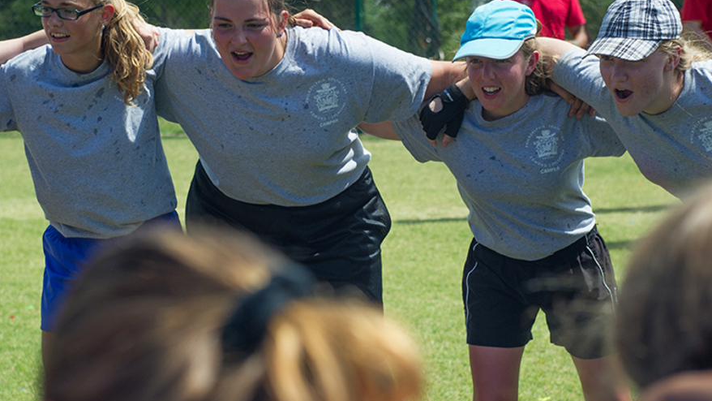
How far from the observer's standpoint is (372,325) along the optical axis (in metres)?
2.29

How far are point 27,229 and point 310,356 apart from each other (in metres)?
14.7

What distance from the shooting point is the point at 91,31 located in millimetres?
7275

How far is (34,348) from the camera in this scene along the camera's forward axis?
1048 centimetres

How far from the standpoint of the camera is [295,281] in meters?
2.34

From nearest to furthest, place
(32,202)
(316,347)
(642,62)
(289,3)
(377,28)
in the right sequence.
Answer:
(316,347), (642,62), (289,3), (32,202), (377,28)

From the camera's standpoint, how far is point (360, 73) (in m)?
7.67

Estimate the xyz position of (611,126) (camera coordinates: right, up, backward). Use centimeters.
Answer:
(105, 30, -723)

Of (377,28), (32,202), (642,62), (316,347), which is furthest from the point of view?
(377,28)

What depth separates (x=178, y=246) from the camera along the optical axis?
2431 millimetres

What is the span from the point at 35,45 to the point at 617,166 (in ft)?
53.2

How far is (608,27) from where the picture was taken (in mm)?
6873

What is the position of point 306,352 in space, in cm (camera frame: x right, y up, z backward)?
(-6, -19, -216)

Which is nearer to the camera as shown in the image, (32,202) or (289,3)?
(289,3)

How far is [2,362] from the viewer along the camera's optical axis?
10.0 meters

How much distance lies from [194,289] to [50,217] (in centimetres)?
549

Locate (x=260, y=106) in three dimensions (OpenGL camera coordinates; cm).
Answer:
(-41, 40, -764)

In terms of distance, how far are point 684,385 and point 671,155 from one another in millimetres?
4719

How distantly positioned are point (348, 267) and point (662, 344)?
5.74 metres

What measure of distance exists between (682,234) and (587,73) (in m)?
4.82

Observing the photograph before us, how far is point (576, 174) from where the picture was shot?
7583 mm

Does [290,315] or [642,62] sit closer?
[290,315]

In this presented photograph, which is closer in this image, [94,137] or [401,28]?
[94,137]
